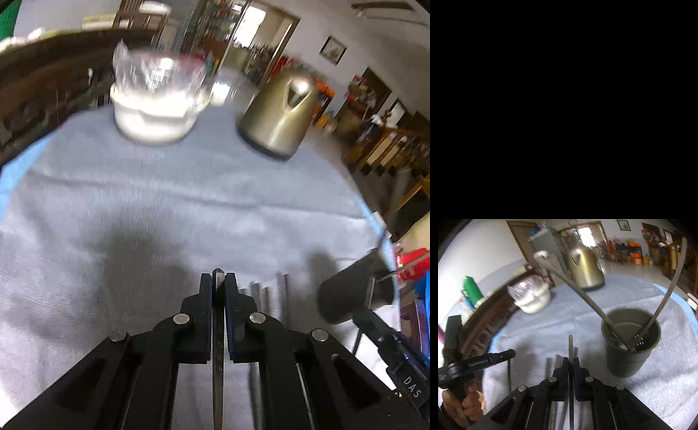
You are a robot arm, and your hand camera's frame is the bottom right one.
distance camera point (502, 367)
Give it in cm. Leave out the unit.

27.3

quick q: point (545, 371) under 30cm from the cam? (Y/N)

Y

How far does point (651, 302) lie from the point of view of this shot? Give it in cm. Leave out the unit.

23.9

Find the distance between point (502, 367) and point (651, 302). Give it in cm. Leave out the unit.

54.8

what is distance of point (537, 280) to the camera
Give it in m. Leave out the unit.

0.368

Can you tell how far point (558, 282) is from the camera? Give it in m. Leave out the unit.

1.982

